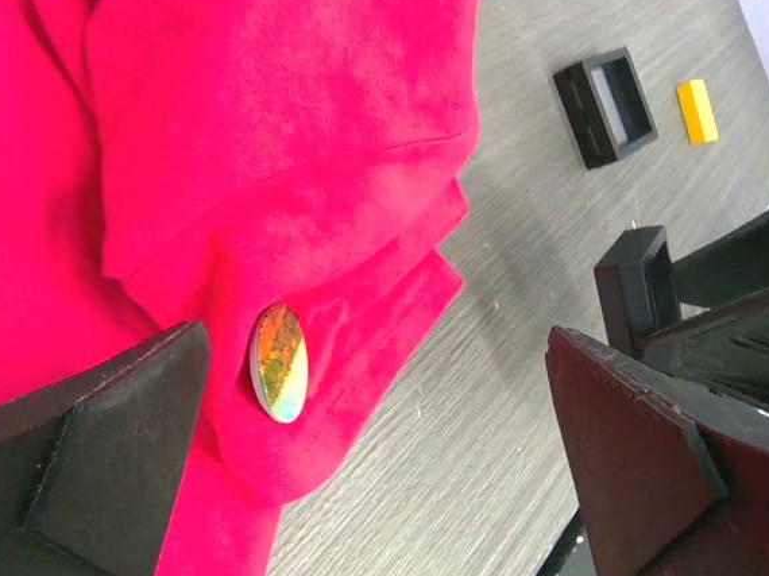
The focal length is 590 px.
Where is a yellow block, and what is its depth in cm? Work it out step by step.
Position in the image: (696, 111)
Opposite edges: (689, 80), (705, 144)
Apparent size = sqrt((705 - 689)^2 + (144 - 80)^2) = 66 px
Physical size ≈ 5.5 cm
Depth = focal length * physical size / apparent size = 590 * 5.5 / 66 = 49.2 cm
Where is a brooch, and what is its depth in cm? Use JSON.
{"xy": [279, 362], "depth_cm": 20.5}
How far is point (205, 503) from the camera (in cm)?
20.5
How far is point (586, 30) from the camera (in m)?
0.417
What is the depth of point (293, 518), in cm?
23.2
